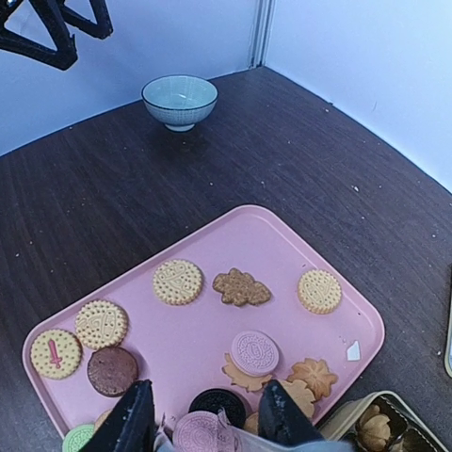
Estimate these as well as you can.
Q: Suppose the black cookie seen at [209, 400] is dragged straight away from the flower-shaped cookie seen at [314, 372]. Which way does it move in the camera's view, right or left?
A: left
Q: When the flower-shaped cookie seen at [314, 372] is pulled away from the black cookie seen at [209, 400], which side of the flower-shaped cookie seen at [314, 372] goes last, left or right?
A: left
